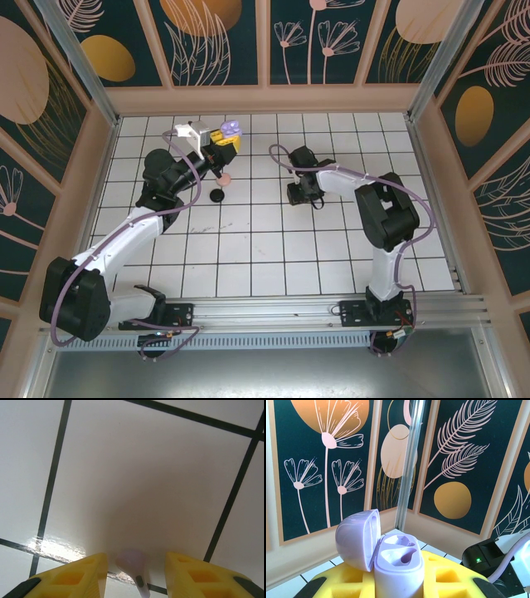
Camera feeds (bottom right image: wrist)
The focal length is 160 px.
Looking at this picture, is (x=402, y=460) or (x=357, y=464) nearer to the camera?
(x=357, y=464)

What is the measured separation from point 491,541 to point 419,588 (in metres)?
0.26

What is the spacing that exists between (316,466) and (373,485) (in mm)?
263

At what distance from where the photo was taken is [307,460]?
0.46 m

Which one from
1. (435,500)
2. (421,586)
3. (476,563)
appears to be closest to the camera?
(421,586)

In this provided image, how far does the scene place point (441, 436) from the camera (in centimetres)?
74.8

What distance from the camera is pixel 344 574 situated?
0.07 metres

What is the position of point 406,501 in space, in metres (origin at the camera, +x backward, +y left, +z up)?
(-0.904, -0.049, -0.010)

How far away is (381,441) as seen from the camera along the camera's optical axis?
26.44 inches

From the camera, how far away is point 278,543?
1.517 ft

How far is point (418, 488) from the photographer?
0.86m

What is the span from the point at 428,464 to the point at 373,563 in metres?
0.78

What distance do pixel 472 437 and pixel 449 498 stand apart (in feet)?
0.92

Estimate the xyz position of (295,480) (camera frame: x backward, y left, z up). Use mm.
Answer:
(-452, 284, 53)

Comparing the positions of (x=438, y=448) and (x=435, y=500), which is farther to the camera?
(x=435, y=500)

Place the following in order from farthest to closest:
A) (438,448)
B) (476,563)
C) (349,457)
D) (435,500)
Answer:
(435,500)
(438,448)
(349,457)
(476,563)

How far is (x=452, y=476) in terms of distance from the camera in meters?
0.75

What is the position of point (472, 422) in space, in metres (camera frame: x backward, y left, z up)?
(-0.664, -0.311, 0.316)

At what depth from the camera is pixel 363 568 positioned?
6.6cm

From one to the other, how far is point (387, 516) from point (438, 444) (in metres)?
0.44

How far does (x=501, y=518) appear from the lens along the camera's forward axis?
656mm

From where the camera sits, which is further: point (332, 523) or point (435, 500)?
point (435, 500)

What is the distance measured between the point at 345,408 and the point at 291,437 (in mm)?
192
